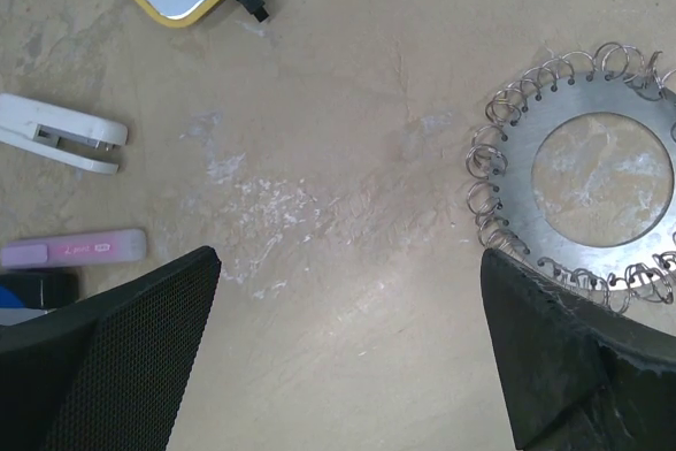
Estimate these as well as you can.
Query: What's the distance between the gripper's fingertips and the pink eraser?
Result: About 11.3 inches
